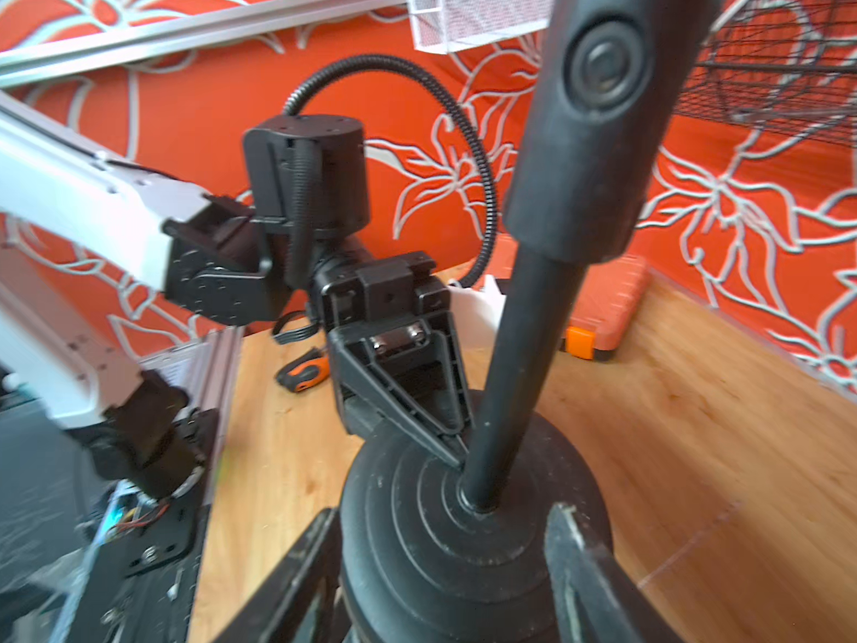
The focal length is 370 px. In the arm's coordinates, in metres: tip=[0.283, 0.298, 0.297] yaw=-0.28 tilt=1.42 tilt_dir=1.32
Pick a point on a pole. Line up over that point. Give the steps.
Pole: pixel (519, 366)
Spot straight below the gripper: (467, 608)
Error right in the image ~ 0.022 m
Error up in the image ~ 0.022 m
Image right, in the arm's axes = (cos(yaw), sin(yaw)) = (cos(-0.28), sin(-0.28)) = (0.961, -0.276)
Image up, in the arm's axes = (-sin(yaw), cos(yaw)) = (0.276, 0.961)
Move = error right * image right + error up * image up = 0.022 * (0.961, -0.276) + 0.022 * (0.276, 0.961) = (0.027, 0.015) m
Goal = tip + move = (0.283, 0.298) + (0.027, 0.015) = (0.310, 0.313) m
Length of the move = sqrt(0.027**2 + 0.015**2) = 0.031 m
Lined up to begin with (within 0.02 m)? 0.031 >= 0.02, so no
